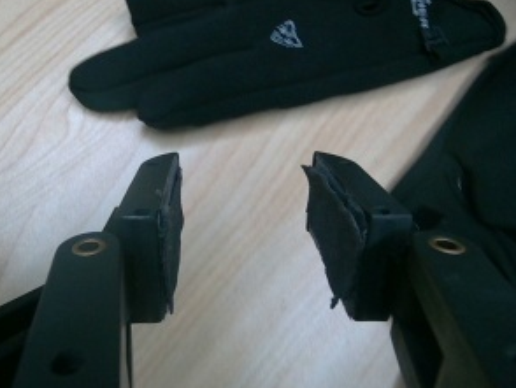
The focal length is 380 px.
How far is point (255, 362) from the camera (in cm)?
15.2
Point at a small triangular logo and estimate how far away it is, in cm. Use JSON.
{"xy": [285, 37], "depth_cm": 18.4}
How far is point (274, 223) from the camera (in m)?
0.171
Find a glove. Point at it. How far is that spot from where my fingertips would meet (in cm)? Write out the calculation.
Where the fingertips would meet: at (238, 175), depth ≈ 10.8 cm
Glove: at (248, 46), depth ≈ 18.0 cm
Ahead = object depth - fingertip depth = 18.0 - 10.8 = 7.2 cm
Right of the fingertips ≈ 0.8 cm
Down from the fingertips ≈ -6.4 cm
Total distance = √(ahead² + right² + down²) = √(7.2² + 0.8² + (-6.4)²) = 9.7 cm
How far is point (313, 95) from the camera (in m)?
0.185
